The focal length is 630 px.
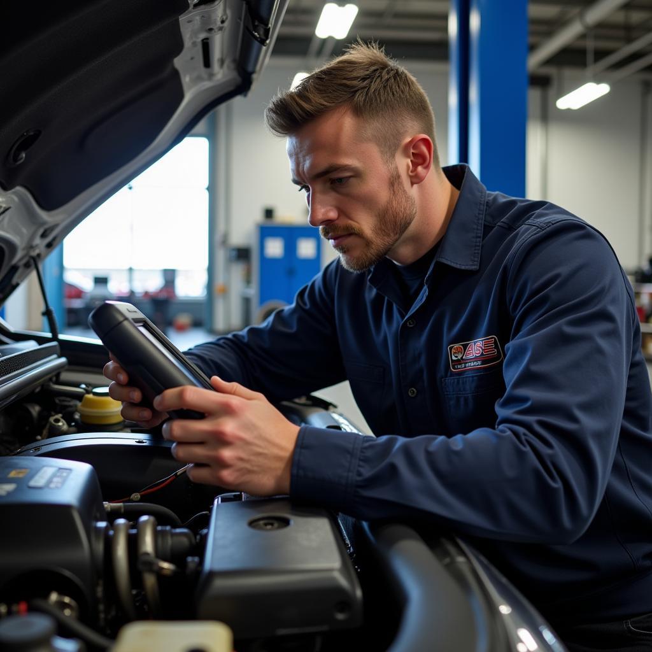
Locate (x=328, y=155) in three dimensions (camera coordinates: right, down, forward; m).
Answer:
(0.01, -0.30, 1.11)

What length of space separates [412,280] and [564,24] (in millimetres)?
8120

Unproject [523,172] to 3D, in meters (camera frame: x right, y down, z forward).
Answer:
(0.99, -0.77, 3.17)

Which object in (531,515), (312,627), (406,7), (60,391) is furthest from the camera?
(406,7)

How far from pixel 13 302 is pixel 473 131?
15.6 ft

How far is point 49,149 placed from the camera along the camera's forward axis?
1.18m

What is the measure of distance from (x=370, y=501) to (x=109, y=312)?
0.40 metres

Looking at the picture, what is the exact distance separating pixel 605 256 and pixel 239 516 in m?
0.64

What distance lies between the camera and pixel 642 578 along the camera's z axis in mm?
924

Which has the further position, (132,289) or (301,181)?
(132,289)

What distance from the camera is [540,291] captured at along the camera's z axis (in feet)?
2.95

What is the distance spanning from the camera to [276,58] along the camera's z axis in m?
8.48

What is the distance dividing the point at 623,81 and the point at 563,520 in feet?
34.3

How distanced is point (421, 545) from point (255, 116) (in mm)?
8899

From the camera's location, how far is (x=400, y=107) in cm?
118

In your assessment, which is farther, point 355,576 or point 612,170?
point 612,170

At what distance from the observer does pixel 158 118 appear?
1.40m

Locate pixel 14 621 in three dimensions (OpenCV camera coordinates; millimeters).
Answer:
(-196, 185, 398)

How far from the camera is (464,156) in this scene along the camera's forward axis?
3504 mm

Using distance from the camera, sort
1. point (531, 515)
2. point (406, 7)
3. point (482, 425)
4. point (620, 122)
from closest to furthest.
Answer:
point (531, 515) < point (482, 425) < point (406, 7) < point (620, 122)

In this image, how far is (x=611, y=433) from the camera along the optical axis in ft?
2.56

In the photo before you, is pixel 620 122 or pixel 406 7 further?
pixel 620 122

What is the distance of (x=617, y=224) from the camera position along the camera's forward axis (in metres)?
9.55
